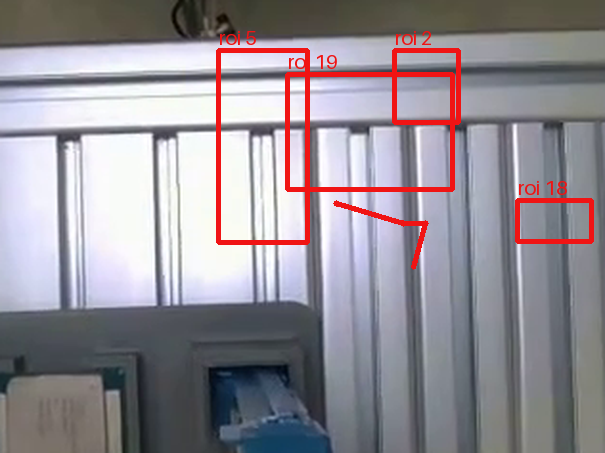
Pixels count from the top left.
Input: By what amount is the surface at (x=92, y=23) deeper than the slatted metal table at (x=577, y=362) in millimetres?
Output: 833 millimeters
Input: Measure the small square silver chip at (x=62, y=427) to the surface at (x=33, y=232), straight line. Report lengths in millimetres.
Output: 80 millimeters
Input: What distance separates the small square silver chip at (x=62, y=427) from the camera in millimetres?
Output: 273 millimeters
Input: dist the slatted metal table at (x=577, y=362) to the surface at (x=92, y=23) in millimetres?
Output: 1010 millimeters
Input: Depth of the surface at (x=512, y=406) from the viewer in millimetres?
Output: 312 millimeters
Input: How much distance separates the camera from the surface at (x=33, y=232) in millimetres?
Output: 298 millimeters
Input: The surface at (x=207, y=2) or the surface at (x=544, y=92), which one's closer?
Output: the surface at (x=544, y=92)
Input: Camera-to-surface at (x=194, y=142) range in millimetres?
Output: 308 millimeters
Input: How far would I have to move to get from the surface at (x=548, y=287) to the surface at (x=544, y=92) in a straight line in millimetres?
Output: 81 millimeters
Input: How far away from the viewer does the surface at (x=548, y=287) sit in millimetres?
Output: 319 millimeters
